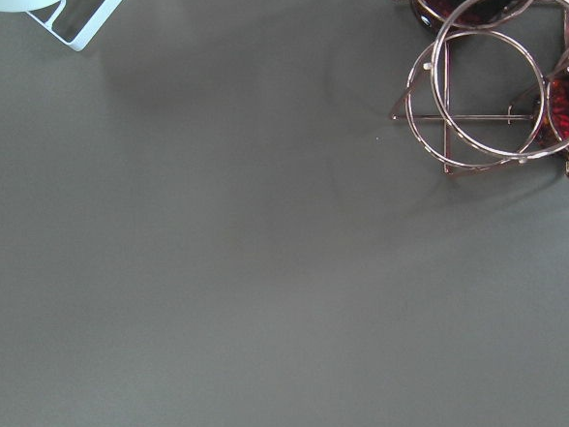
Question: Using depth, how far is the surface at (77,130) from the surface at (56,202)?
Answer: around 59 mm

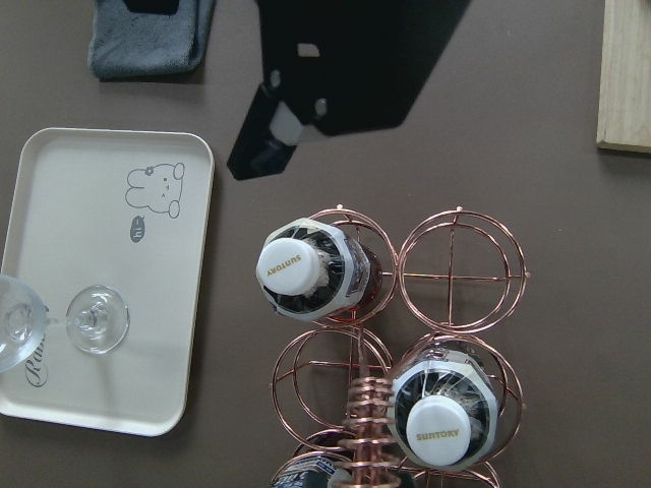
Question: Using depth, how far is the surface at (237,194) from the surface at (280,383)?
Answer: around 196 mm

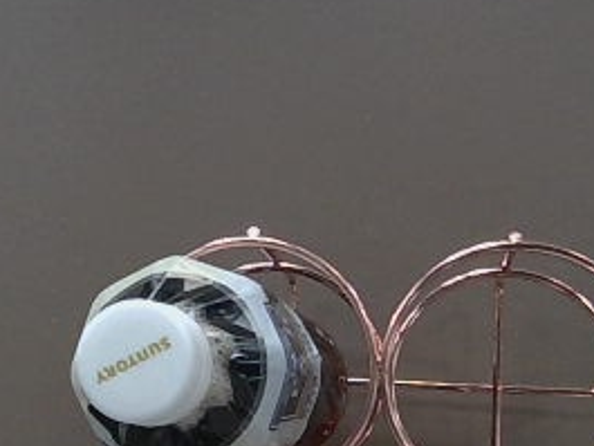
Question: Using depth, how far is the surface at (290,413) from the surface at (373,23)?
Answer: around 240 mm

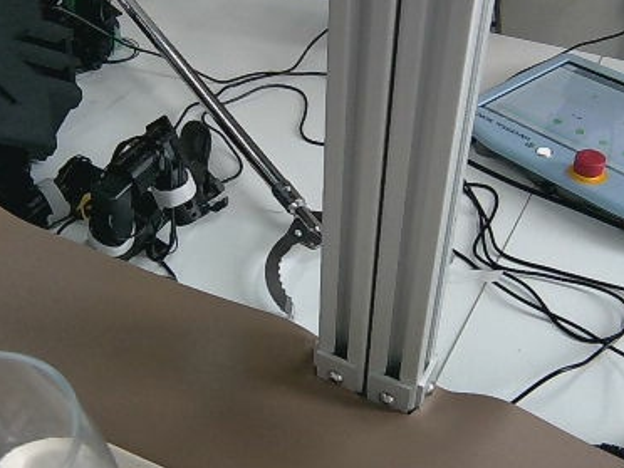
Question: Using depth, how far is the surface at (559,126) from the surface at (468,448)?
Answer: around 499 mm

